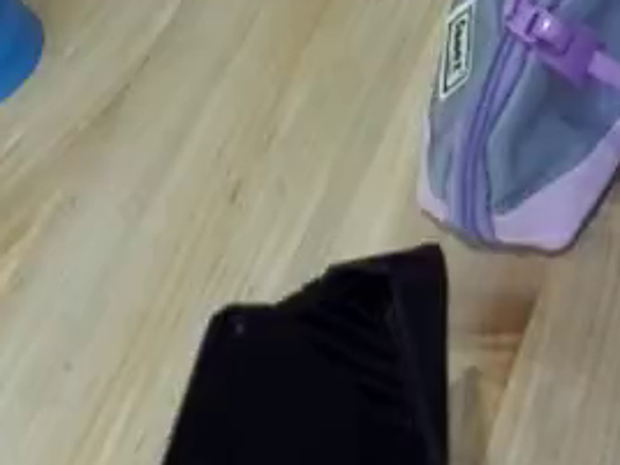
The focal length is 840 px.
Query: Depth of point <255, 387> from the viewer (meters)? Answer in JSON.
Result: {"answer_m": 0.131}
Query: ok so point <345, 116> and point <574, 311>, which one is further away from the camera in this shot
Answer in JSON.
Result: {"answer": "point <345, 116>"}
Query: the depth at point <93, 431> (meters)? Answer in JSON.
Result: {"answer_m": 0.362}
